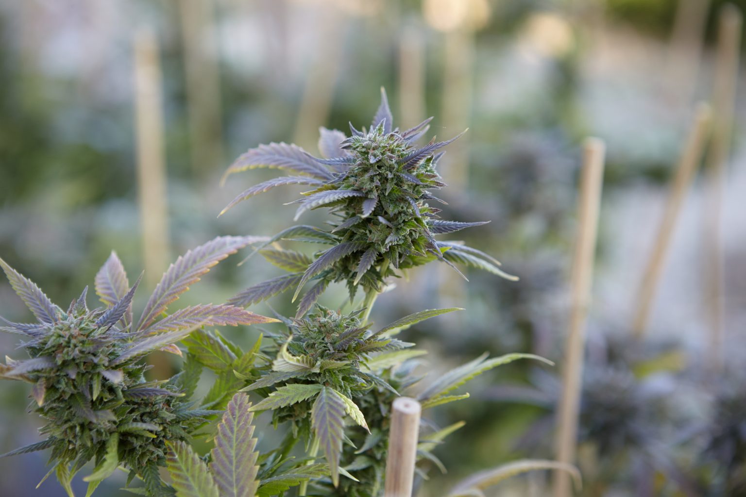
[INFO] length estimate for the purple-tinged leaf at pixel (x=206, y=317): 72 millimeters
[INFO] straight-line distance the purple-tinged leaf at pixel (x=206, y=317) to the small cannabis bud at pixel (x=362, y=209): 101 millimeters
